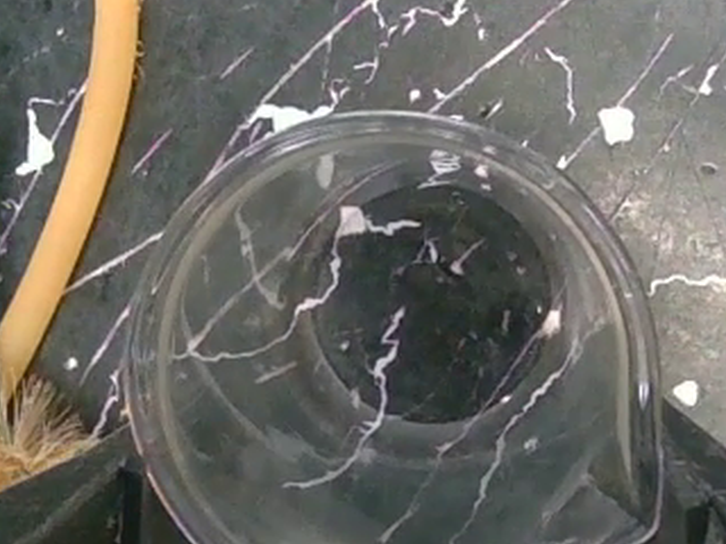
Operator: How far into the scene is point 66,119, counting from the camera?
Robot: Around 18.0 centimetres
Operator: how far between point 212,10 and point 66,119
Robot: Around 3.2 centimetres
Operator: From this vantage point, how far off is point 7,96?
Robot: Around 18.1 centimetres
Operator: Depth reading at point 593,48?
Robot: Around 16.7 centimetres
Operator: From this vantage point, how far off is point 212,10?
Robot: Around 17.5 centimetres
